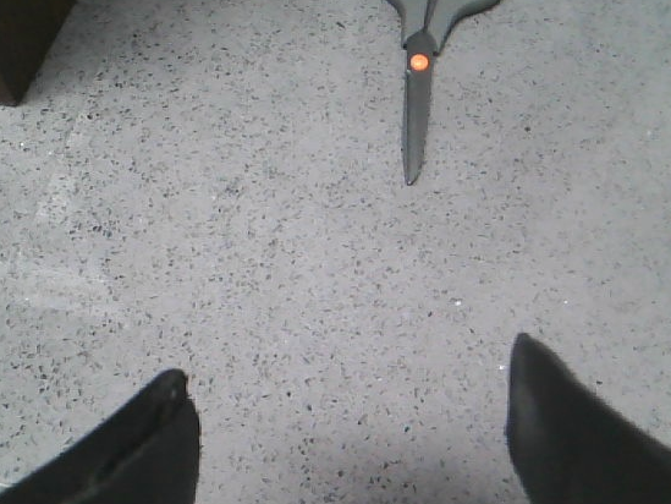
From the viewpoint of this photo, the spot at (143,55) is 12.9 inches away.
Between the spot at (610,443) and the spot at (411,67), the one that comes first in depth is the spot at (610,443).
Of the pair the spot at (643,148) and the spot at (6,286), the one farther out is the spot at (643,148).
